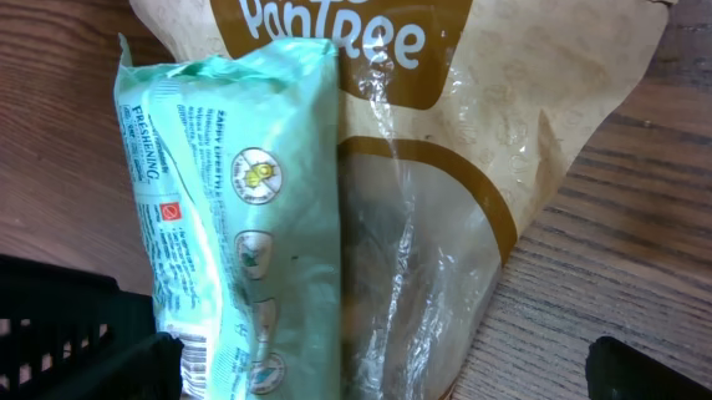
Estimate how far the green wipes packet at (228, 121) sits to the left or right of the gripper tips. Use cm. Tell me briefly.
Just about 4.1 cm left.
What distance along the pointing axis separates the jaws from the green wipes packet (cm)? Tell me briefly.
2.7 cm or so.
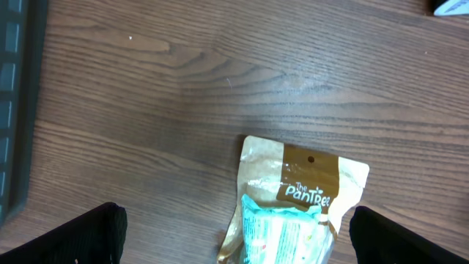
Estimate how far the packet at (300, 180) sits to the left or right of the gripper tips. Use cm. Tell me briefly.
Just about 6.8 cm right.
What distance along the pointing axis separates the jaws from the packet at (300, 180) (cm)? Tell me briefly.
12.8 cm or so.
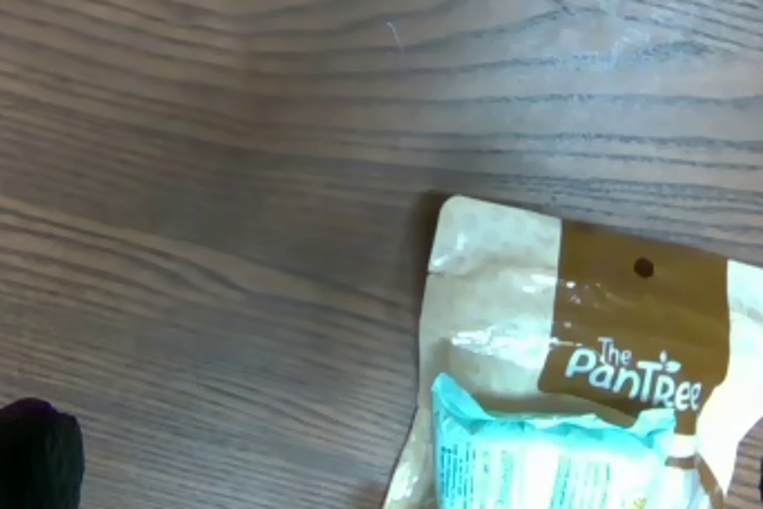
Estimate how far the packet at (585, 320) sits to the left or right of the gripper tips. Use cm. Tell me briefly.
Just about 5.9 cm right.
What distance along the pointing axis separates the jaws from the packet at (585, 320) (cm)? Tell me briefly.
12.9 cm or so.
